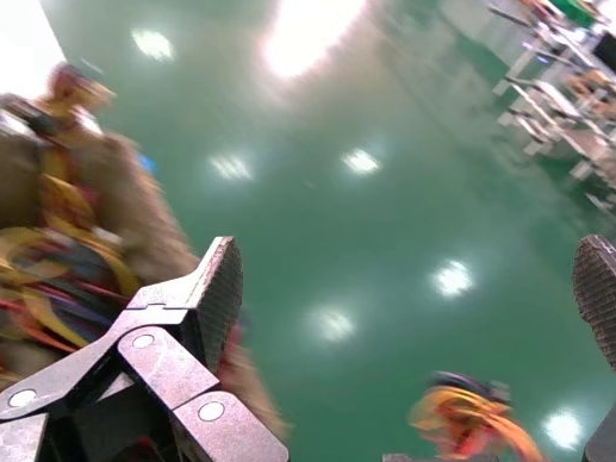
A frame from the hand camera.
Guess how far the spot at pixel (45, 273) is from the lens.
Answer:
12.0 inches
Please report the distance between the lens and the spot at pixel (107, 157).
Answer:
15.6 inches
How far away does the spot at pixel (477, 400) sit from the point where this was shot?
Answer:
15.7 inches
